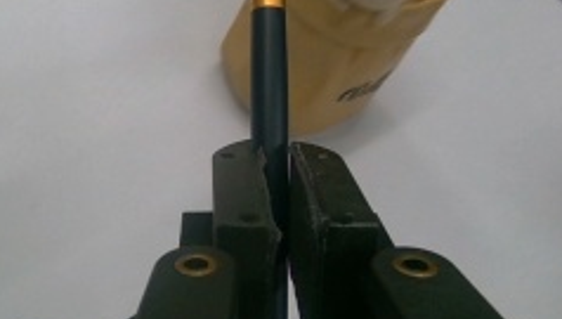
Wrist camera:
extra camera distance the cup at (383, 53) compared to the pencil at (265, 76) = 122 mm
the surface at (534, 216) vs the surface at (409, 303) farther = the surface at (534, 216)
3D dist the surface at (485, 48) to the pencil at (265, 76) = 283 mm
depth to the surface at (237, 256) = 76 mm
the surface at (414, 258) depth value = 76 mm
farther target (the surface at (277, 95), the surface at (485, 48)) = the surface at (485, 48)
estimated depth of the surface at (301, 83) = 215 mm
